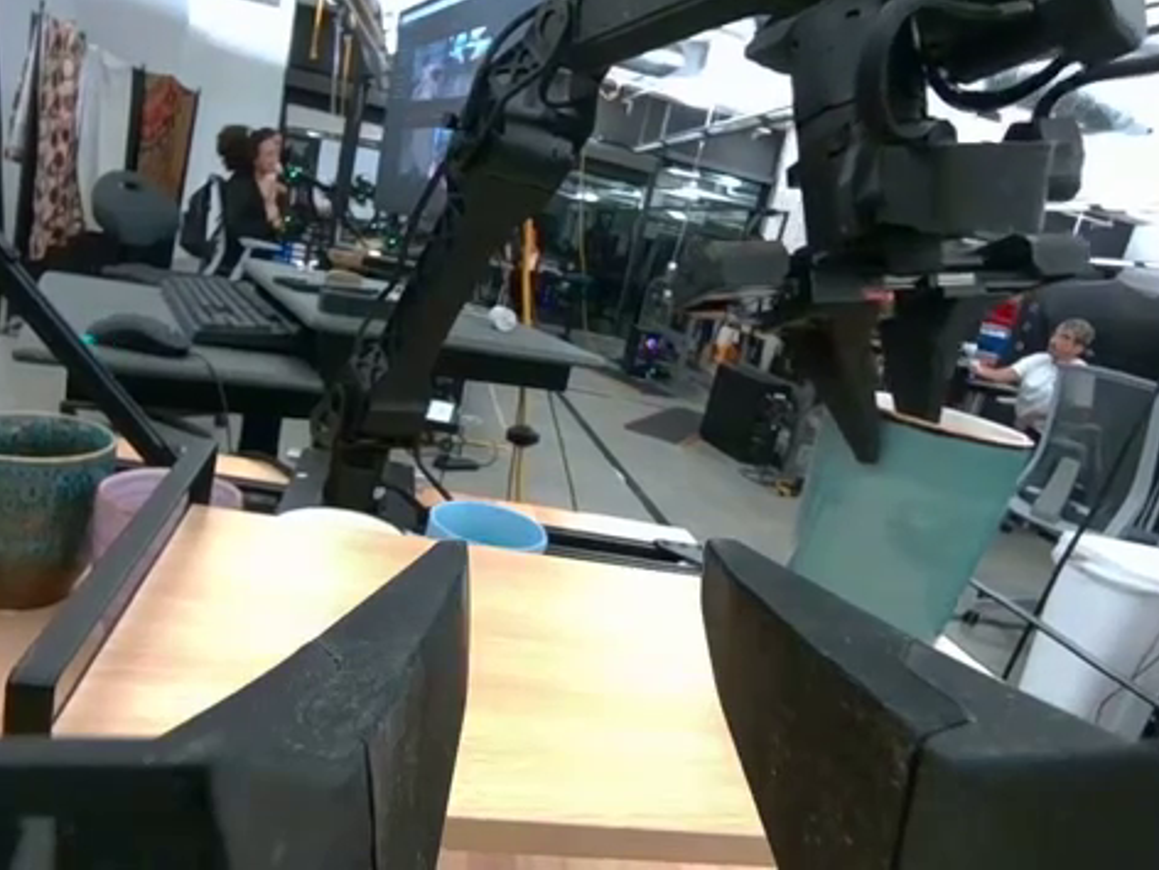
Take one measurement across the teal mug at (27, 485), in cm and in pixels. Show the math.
Actual size ≈ 13.3 cm
Endpoints: (27, 414), (27, 608)
Size in pixels = 608 − 414 = 194 px
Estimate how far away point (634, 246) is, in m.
5.06
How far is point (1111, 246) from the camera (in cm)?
457.1
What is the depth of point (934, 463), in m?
0.35
